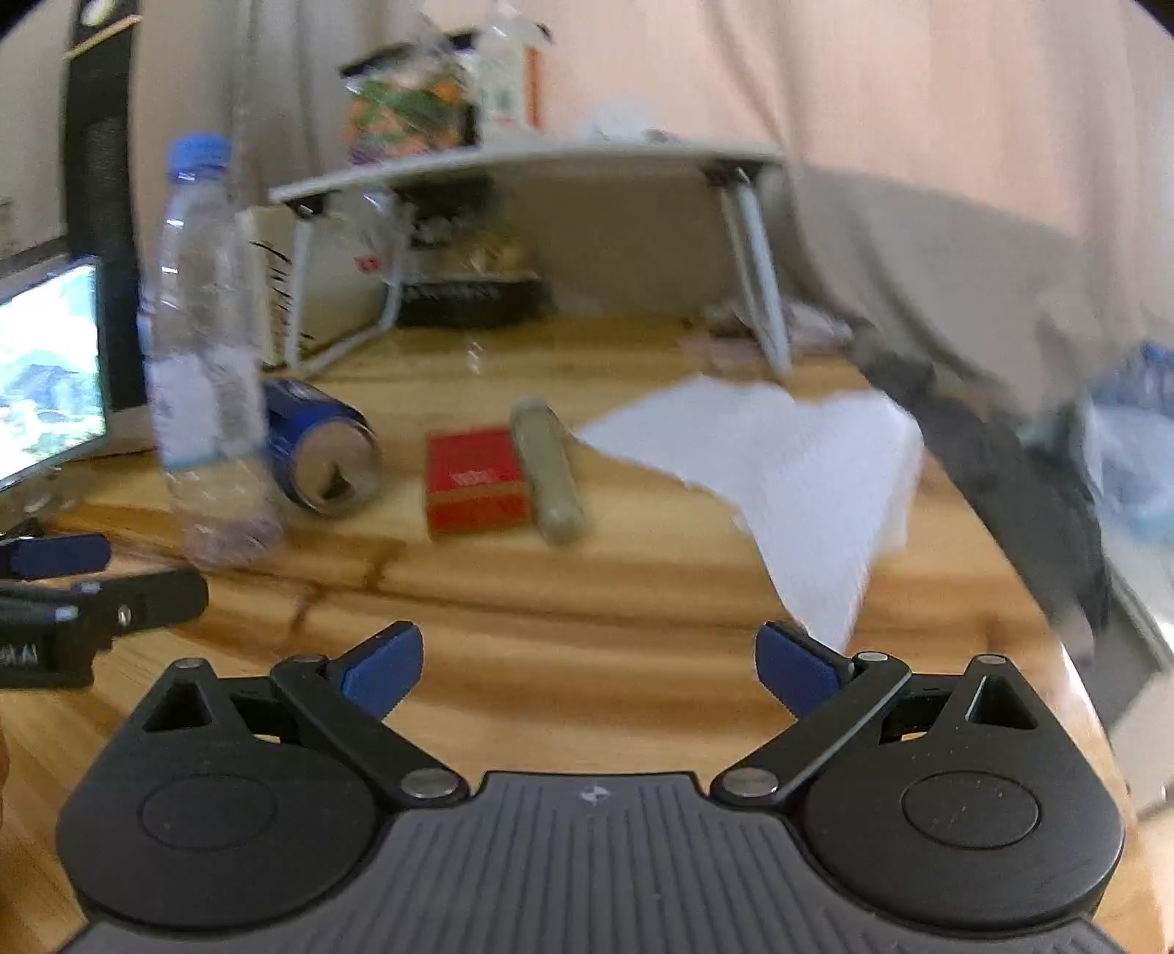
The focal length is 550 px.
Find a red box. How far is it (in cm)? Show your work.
Location: (475, 481)
Endpoints: (425, 486), (524, 476)
Span in pixels = √((524 − 425)² + (486 − 476)²) = 100 px
Actual span ≈ 5.0 cm
Distance from the camera = focal length × actual span / span in pixels = 550 × 5.0 / 100 = 27.5 cm
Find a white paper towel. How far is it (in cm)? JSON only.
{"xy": [821, 481], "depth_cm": 19.4}
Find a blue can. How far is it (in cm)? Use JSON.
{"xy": [323, 448], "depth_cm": 25.6}
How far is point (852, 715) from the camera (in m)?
0.067
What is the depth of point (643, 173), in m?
0.559
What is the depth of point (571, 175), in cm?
57.2
